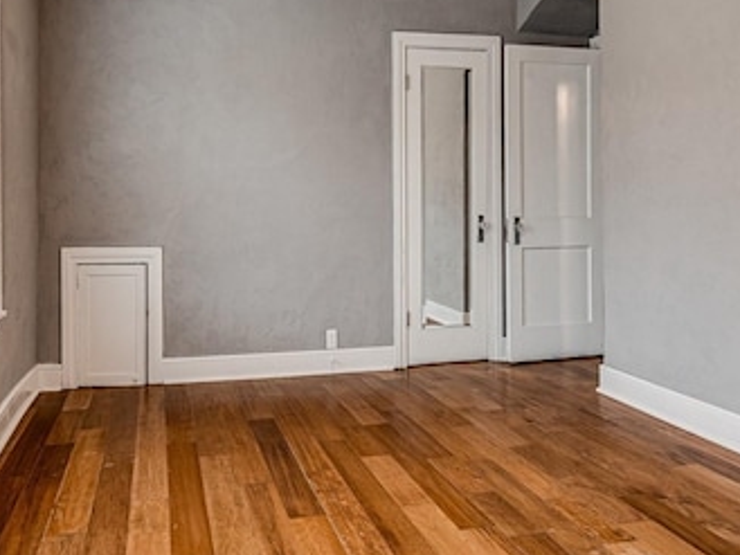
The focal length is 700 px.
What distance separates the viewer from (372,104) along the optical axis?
4513mm

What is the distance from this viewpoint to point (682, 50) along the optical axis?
3.40 metres

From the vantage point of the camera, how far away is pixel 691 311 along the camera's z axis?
11.4 feet

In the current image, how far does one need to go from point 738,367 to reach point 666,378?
472mm

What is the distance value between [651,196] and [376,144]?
171 cm

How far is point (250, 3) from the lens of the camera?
4220 millimetres

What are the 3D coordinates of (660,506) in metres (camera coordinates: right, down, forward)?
(1.04, 0.81, 2.67)

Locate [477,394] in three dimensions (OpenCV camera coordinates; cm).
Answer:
(61, 66, 414)

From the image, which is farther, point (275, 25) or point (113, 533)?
point (275, 25)

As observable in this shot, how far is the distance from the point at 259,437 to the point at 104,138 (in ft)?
6.75

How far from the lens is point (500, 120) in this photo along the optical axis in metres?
4.75

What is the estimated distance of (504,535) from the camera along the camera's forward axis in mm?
2417

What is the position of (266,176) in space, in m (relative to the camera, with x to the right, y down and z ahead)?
(-0.66, -0.65, 4.37)

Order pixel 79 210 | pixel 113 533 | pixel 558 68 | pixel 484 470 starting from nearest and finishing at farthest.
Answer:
pixel 113 533 → pixel 484 470 → pixel 79 210 → pixel 558 68

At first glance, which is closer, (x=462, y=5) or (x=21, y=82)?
(x=21, y=82)

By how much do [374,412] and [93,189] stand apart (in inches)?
83.3

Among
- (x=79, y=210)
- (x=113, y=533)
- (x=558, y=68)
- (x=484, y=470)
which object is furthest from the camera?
(x=558, y=68)

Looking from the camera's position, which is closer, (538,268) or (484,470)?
(484,470)

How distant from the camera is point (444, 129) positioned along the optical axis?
4690 millimetres

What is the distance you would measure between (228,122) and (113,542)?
2685 mm

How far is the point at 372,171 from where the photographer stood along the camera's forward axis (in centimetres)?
456

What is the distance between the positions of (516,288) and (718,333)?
1.63 metres

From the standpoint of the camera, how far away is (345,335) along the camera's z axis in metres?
4.60
